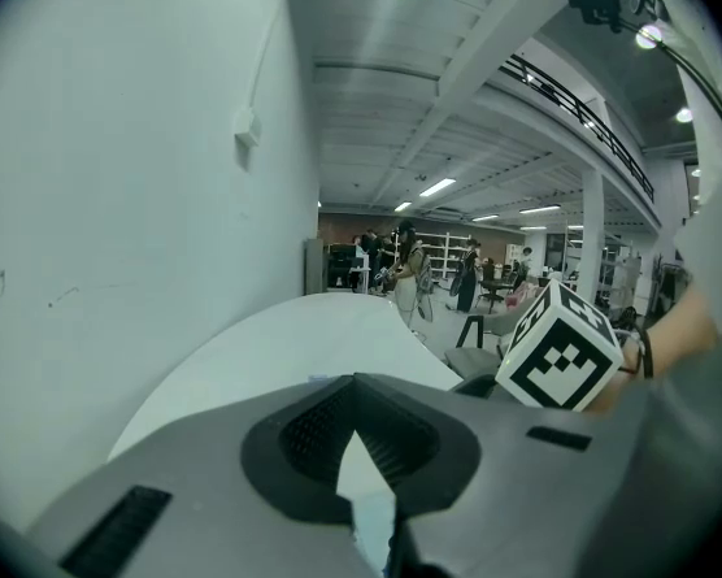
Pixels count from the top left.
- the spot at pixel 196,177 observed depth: 0.297 metres.
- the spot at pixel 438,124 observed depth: 1.676 metres.
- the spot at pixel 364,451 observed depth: 0.201 metres.
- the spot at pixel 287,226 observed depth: 1.022 metres.
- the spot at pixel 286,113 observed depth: 0.732 metres.
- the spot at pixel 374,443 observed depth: 0.084 metres.
